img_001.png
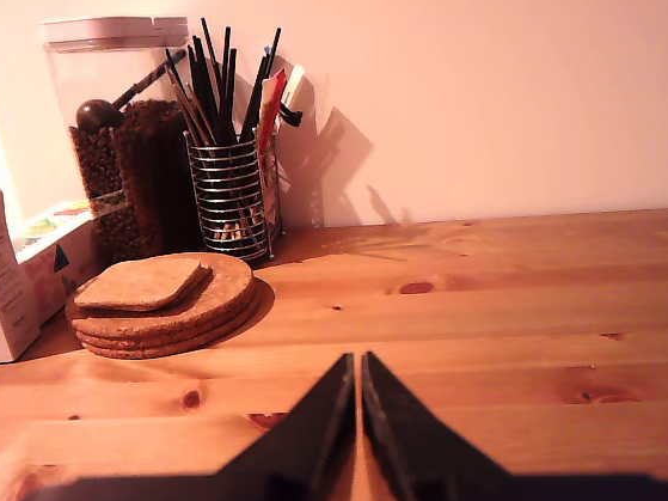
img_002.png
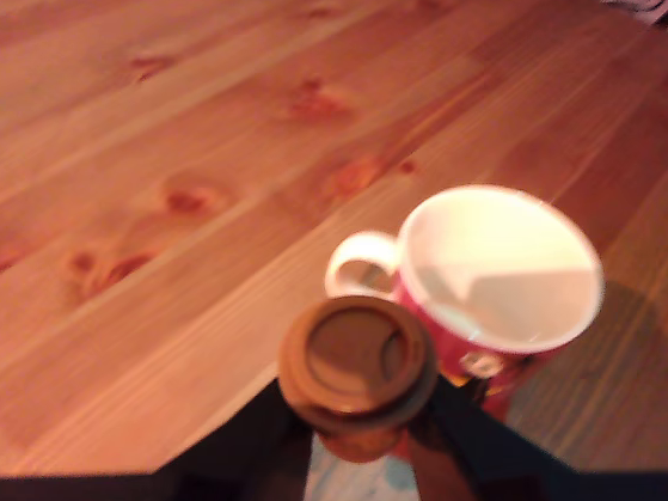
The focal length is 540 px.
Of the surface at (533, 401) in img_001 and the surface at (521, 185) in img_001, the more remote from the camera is the surface at (521, 185) in img_001.
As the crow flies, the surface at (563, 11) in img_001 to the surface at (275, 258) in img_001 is 437 mm.
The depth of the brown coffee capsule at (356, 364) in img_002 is 101 mm.
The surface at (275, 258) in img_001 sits 638 mm from the camera.
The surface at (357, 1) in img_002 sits 524 mm from the camera.
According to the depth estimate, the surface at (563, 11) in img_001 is 620 mm from the camera.
